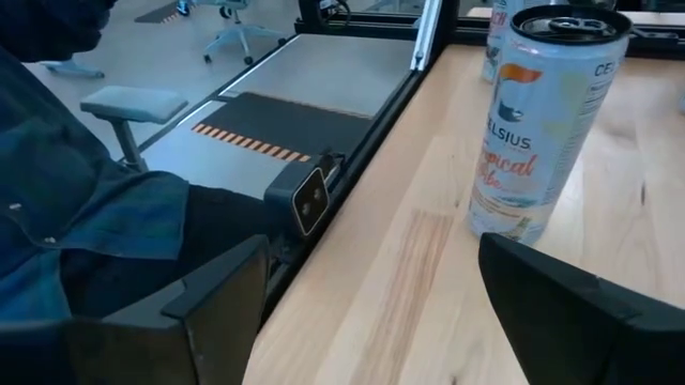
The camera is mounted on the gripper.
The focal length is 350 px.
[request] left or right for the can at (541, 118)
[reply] Horizontally, the can at (541, 118) is offset from the gripper to the right.
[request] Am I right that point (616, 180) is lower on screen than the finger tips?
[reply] No.
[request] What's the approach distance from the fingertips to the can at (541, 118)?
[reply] Ignoring sideways offset, the can at (541, 118) is ahead of the fingertips along the gripper's pointing direction by 93 mm.
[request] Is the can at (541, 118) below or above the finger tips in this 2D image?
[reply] In the 2D image, the can at (541, 118) is above the finger tips.
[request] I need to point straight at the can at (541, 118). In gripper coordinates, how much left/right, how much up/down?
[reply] To line the gripper up with the can at (541, 118) in its own frame, it should move 98 mm to the right and 28 mm up.
